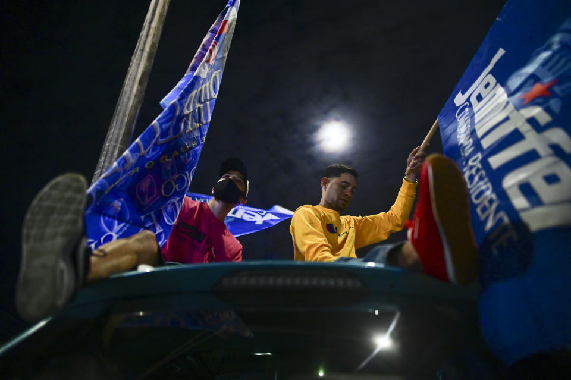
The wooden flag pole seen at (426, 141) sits 2.20 metres from the camera.
